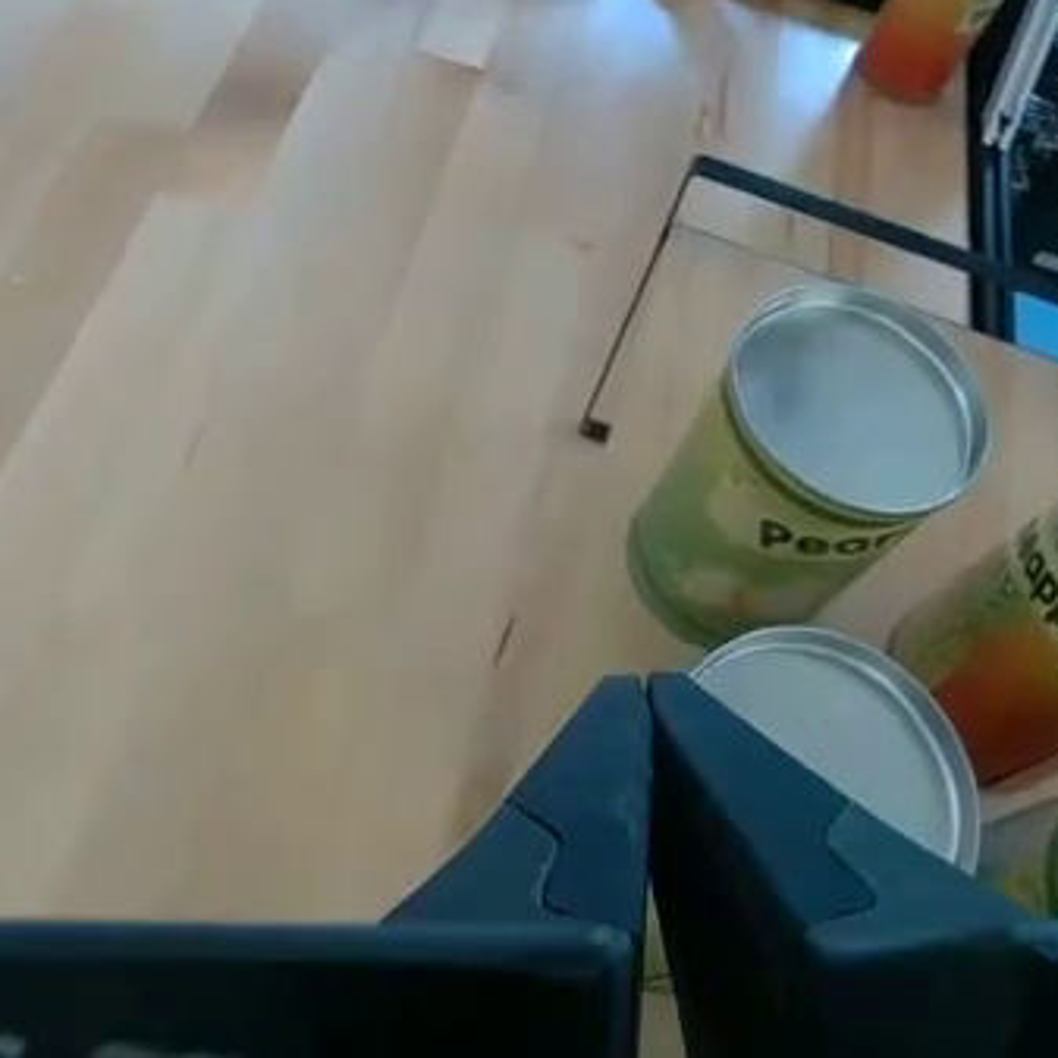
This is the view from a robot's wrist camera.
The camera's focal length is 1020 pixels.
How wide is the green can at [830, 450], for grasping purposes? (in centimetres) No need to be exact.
The real width of the green can at [830, 450] is roughly 6 cm.
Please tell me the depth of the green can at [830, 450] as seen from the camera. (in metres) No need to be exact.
The distance from the camera to the green can at [830, 450] is 0.24 m.
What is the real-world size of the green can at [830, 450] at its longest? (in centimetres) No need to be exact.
A ruler laid along the green can at [830, 450] would read about 11 cm.
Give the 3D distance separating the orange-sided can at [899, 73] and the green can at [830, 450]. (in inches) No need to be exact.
distance from the orange-sided can at [899, 73] to the green can at [830, 450] is roughly 22 in
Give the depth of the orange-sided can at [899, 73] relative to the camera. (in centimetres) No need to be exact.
Measured from the camera, the orange-sided can at [899, 73] is 69 cm away.
